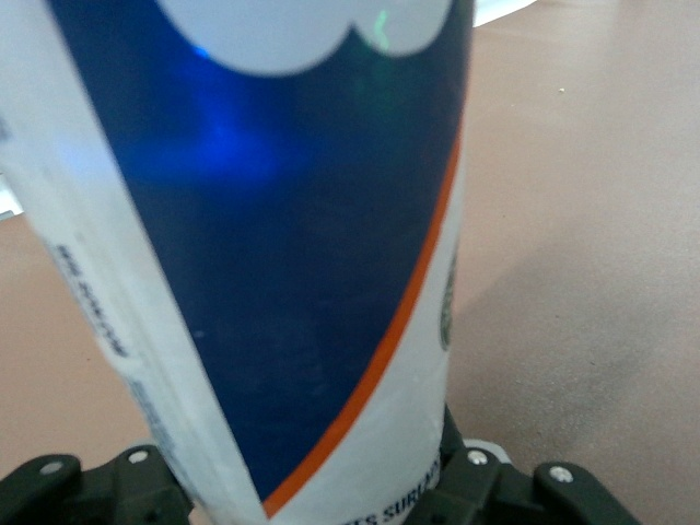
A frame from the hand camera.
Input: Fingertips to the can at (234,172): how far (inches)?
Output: ~5.4 inches
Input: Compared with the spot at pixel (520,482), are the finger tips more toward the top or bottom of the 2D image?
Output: top
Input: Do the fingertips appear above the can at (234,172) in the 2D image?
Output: no
